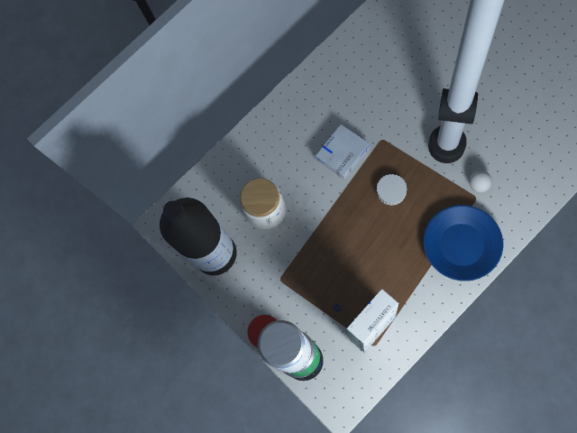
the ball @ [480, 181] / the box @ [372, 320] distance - 0.38 m
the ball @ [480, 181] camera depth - 1.33 m
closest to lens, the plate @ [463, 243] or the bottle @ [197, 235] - the bottle
